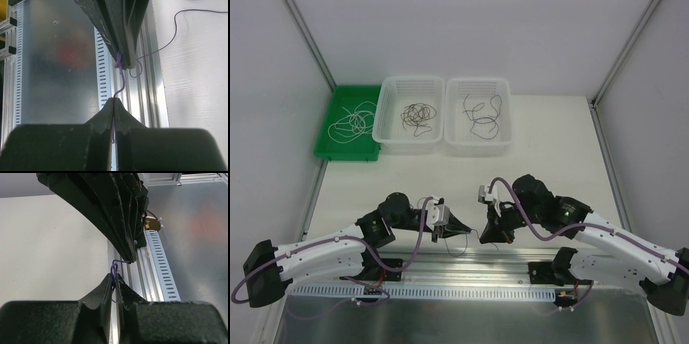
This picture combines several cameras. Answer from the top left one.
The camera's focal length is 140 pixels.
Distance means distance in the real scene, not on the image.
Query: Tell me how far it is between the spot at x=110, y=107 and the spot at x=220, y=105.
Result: 0.244 metres
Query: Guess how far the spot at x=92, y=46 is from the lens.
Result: 0.391 metres
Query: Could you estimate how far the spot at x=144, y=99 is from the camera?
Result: 0.315 metres
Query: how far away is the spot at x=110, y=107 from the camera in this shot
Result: 0.115 metres
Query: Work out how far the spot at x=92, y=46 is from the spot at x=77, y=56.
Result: 0.058 metres
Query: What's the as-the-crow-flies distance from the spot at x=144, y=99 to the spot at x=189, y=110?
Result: 0.091 metres
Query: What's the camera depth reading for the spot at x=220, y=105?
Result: 0.254 metres
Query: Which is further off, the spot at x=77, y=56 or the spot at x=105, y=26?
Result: The spot at x=77, y=56
